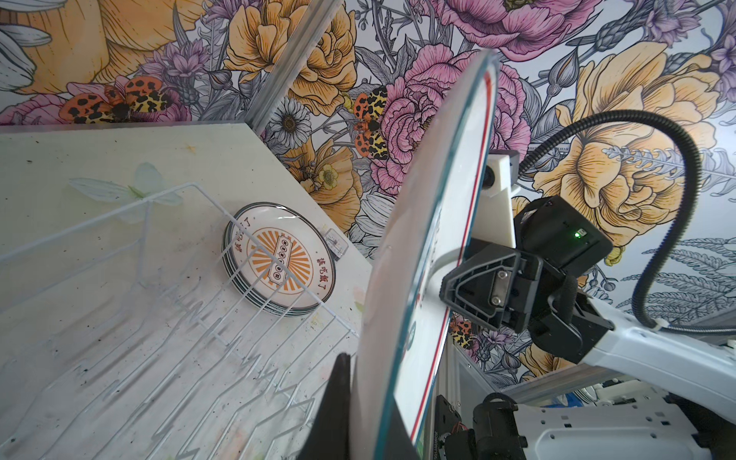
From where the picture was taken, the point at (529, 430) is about 38.4 cm away.
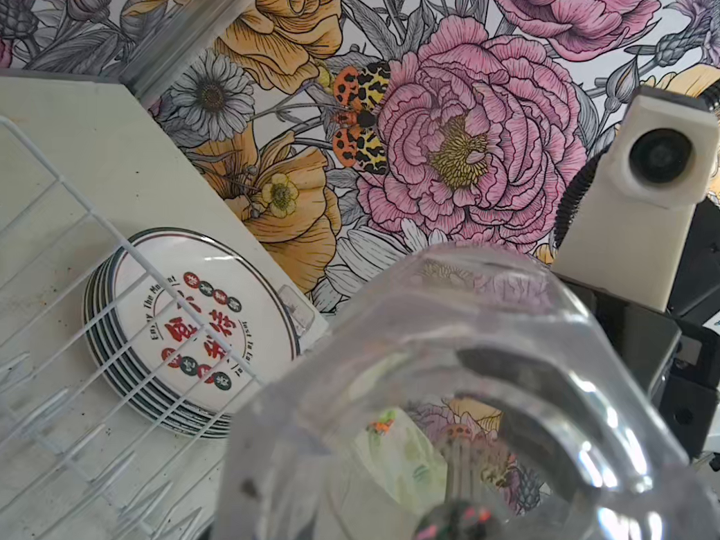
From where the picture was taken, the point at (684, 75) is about 57.1 cm away.
